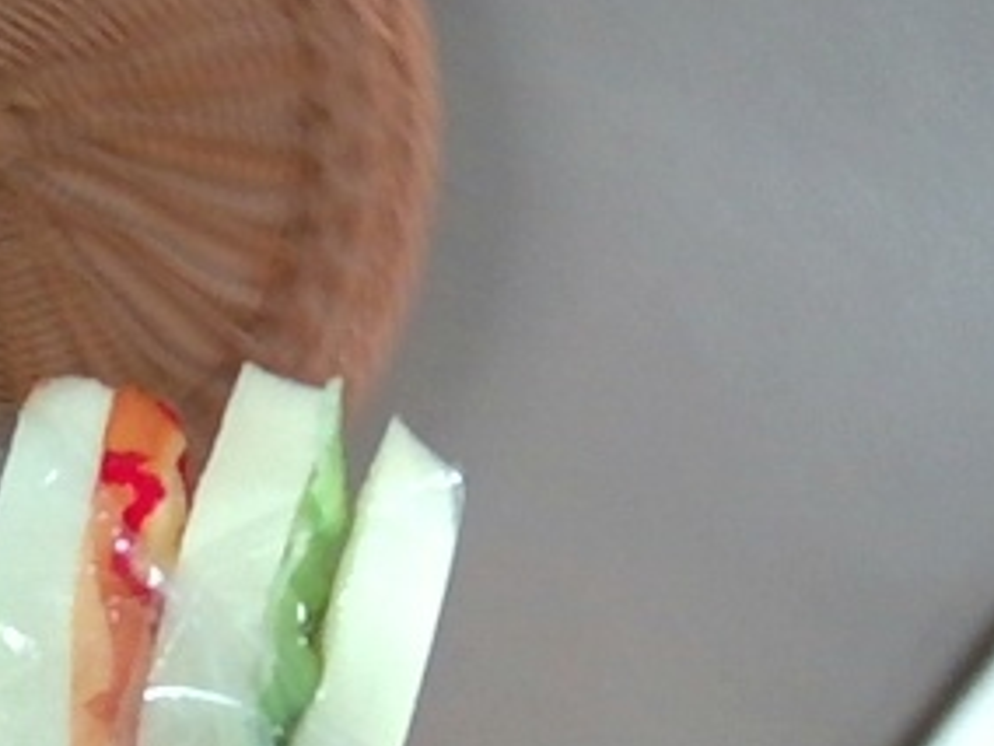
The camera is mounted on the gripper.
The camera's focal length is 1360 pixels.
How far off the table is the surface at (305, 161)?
About 1.9 centimetres.
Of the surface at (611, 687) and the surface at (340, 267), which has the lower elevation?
The surface at (611, 687).
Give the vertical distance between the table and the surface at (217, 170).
About 1.6 centimetres.
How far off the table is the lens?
About 44.5 centimetres.
